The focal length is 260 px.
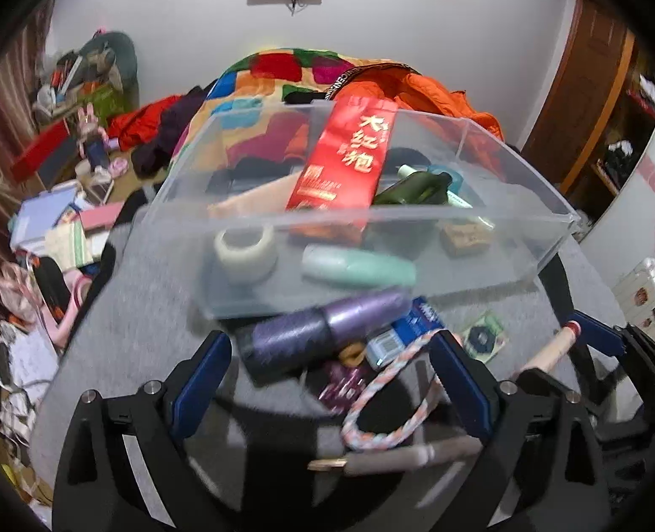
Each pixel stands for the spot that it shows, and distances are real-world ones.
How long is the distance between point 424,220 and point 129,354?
0.585 ft

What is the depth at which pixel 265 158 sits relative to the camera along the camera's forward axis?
0.731 feet

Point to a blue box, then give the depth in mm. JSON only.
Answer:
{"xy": [415, 322], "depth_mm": 139}

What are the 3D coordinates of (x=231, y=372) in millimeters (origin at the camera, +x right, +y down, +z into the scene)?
(-50, 56, 121)

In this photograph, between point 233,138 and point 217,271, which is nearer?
point 217,271

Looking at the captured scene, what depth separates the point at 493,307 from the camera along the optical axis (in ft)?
0.52

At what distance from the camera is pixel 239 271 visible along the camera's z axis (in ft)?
0.37

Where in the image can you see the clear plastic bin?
(415, 219)

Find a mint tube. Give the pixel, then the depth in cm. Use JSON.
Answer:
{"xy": [355, 267], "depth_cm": 12.3}

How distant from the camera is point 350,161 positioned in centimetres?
17.9

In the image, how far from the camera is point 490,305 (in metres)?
0.16

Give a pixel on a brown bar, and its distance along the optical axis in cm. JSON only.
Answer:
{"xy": [464, 238], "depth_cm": 11.6}

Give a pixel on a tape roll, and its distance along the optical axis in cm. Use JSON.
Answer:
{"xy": [245, 251], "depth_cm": 10.3}

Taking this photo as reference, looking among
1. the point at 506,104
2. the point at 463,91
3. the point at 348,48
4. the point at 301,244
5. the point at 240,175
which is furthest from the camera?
the point at 506,104

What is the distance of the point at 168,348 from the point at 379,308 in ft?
0.40

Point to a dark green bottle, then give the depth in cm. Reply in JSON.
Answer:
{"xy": [415, 186], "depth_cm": 17.1}

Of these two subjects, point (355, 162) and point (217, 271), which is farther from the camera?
point (355, 162)

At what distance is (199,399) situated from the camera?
0.07m

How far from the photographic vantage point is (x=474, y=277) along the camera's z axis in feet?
0.51

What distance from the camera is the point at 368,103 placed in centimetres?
18.6

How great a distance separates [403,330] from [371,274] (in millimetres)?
38

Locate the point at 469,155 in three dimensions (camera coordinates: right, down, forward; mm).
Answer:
(151, -118, 230)

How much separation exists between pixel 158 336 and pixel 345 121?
0.21 metres
